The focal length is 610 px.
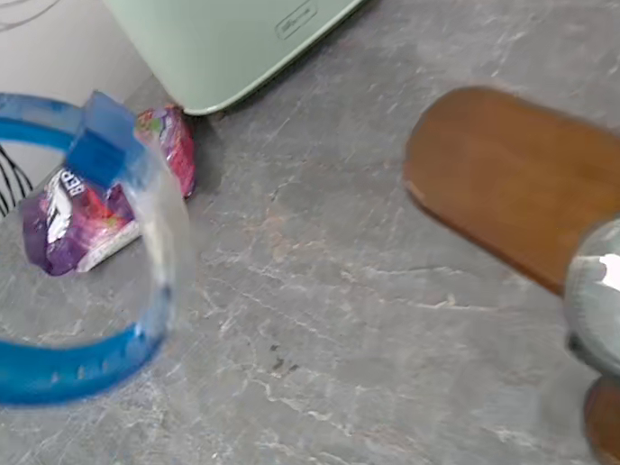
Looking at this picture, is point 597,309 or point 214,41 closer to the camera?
point 597,309

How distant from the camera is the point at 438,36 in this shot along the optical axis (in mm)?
477

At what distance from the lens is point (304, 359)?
36.1 centimetres

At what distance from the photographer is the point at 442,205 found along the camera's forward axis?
195mm

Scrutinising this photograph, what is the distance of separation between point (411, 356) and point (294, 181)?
16.8cm

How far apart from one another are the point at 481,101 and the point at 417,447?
177 mm

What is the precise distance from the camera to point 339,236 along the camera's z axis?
40.4cm

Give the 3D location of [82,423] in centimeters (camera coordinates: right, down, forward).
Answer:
(-14.8, 11.7, 40.2)

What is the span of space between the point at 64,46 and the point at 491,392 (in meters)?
0.533

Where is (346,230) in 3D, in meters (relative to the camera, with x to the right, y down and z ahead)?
(0.025, -0.001, 0.404)

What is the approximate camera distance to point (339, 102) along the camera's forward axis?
0.480 m

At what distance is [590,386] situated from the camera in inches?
10.66

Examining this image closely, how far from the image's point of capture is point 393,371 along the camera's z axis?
1.093ft

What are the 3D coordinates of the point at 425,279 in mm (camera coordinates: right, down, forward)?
(70, 26, 358)

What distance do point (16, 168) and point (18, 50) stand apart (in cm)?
11.3

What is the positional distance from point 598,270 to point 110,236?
39.0 cm

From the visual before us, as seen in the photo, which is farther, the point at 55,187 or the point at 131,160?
the point at 55,187

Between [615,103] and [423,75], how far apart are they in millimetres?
141

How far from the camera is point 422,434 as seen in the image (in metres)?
0.307

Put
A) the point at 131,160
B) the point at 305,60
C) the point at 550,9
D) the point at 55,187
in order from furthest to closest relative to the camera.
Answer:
the point at 305,60 → the point at 55,187 → the point at 550,9 → the point at 131,160

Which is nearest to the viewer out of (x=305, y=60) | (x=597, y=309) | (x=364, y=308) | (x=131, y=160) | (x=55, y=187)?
(x=131, y=160)

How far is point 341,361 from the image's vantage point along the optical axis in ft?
1.146

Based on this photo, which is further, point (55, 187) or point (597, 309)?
point (55, 187)
